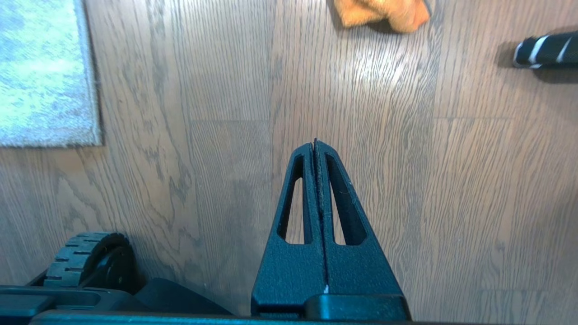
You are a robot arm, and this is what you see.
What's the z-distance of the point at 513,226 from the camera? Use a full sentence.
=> The point at 513,226 sits 488 mm from the camera.
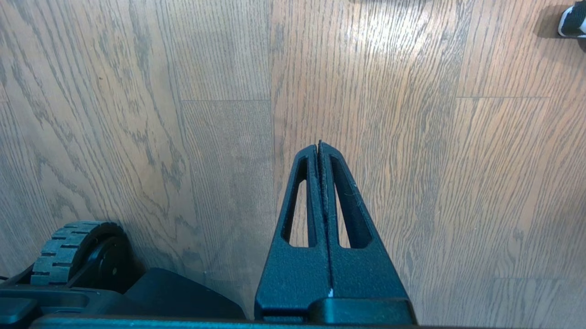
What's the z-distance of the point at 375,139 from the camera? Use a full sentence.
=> The point at 375,139 sits 418 mm from the camera.
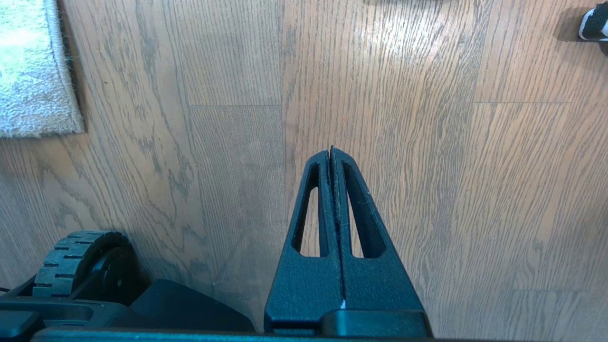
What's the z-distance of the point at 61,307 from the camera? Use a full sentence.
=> The point at 61,307 sits 326 mm from the camera.
